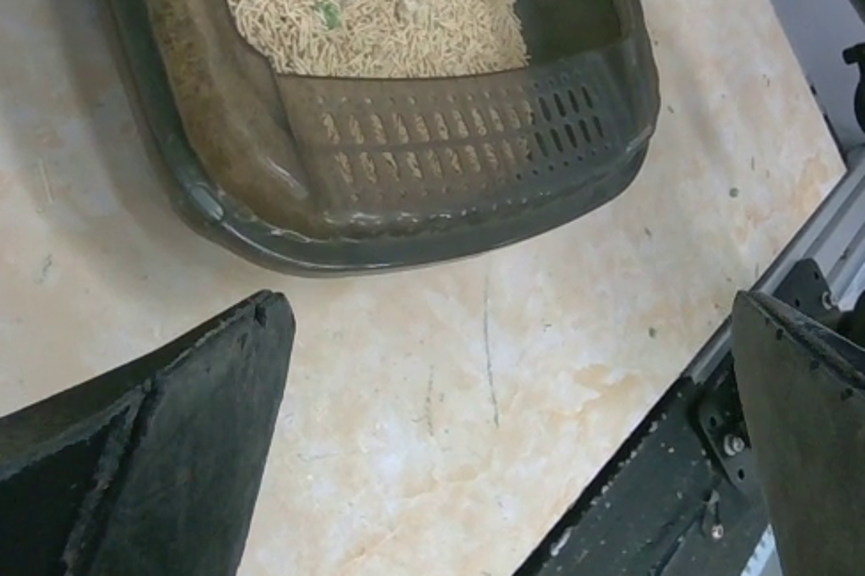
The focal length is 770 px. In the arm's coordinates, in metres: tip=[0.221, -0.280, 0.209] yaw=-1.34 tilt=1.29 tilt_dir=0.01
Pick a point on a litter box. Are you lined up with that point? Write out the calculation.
Litter box: pixel (342, 176)
Going straight down, the gripper lands at: (204, 397)
Error right in the image ~ 0.016 m
Error up in the image ~ 0.071 m
Image right, in the arm's axes = (cos(yaw), sin(yaw)) = (cos(-1.34), sin(-1.34)) = (0.229, -0.973)
Image up, in the arm's axes = (-sin(yaw), cos(yaw)) = (0.973, 0.229)
Move = error right * image right + error up * image up = 0.016 * (0.229, -0.973) + 0.071 * (0.973, 0.229) = (0.073, 0.001) m
New position = tip + move = (0.221, -0.280) + (0.073, 0.001) = (0.294, -0.279) m
Length of the move = sqrt(0.073**2 + 0.001**2) = 0.073 m
Lined up (within 0.02 m)? 0.073 >= 0.02, so no
